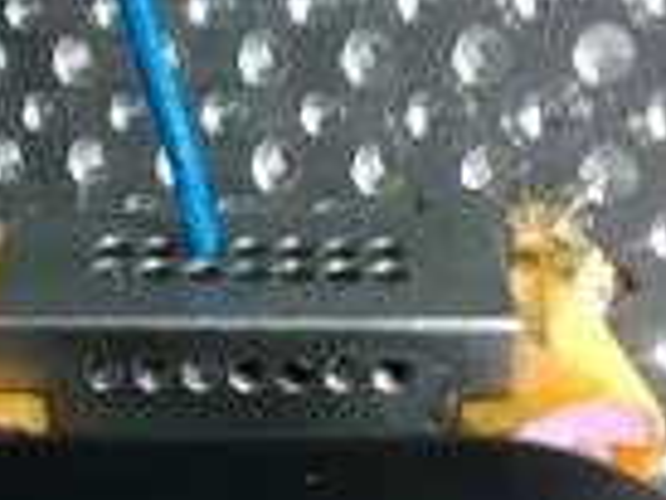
Which is the far one, the spot at pixel <415, 240> or the spot at pixel <221, 99>?
=> I'd go with the spot at pixel <221, 99>.
Out of the spot seen at <240, 317> and the spot at pixel <17, 84>, which one is the farther away?
=> the spot at pixel <17, 84>
Between the spot at pixel <308, 288> and the spot at pixel <478, 46>, which is at greater depth?
=> The spot at pixel <478, 46>.
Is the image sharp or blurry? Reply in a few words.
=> Blurry and low-resolution
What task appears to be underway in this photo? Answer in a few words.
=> Inserting a wire into a hole
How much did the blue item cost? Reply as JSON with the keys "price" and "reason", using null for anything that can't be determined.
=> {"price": null, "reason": "The photo doesn't show what it cost, so I can't tell."}
How far into the scene is the spot at pixel <235, 65>, counting from the camera?
=> 25.8 cm from the camera.
